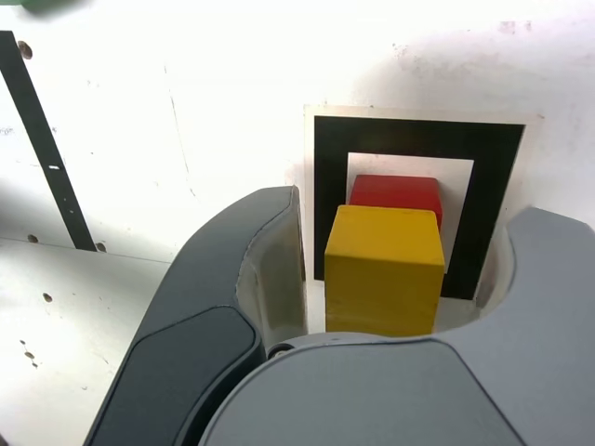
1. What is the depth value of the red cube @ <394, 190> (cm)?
Roughly 17.2 cm.
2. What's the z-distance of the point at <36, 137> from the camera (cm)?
Around 23.4 cm.
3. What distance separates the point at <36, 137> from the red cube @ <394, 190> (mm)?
Roughly 228 mm in a straight line.
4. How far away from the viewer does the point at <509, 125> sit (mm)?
165 mm.
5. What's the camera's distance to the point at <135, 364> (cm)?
Its depth is about 6.6 cm.
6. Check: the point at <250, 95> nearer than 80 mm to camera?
No.
